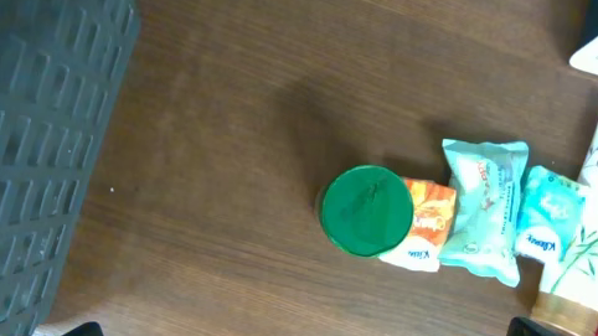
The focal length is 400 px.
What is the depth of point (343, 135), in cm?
37.0
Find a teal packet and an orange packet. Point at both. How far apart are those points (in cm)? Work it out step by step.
Teal packet: at (488, 164), depth ≈ 33.7 cm
Orange packet: at (413, 256), depth ≈ 34.4 cm
Gap in the image plane ≈ 9.9 cm
Depth gap = 34.4 - 33.7 = 0.7 cm
Distance = √(gap in the image plane² + depth gap²) = √(9.9² + 0.7²) = 9.9 cm
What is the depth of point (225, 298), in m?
0.368
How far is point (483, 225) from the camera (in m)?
0.333
